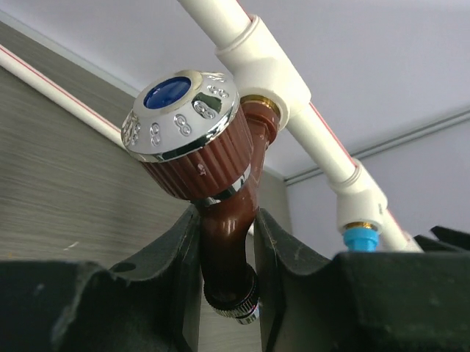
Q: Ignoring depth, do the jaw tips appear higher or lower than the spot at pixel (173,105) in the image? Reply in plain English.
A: The jaw tips are lower in the image.
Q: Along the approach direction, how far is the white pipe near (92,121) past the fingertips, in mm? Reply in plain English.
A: Measured along the approach axis, the fingertips are short of the white pipe near (92,121) by 316mm.
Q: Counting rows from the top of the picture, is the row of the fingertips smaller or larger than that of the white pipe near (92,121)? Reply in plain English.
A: The row number is larger for the fingertips.
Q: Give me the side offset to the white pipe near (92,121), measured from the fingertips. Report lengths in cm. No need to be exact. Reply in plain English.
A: The off-center distance of the white pipe near (92,121) from the gripper centerline is 24cm left.
